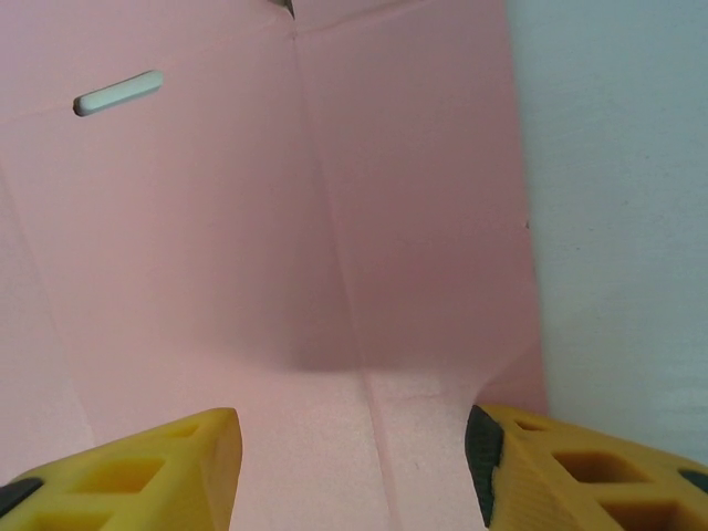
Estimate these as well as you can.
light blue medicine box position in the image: not found
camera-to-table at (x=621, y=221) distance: 7.1cm
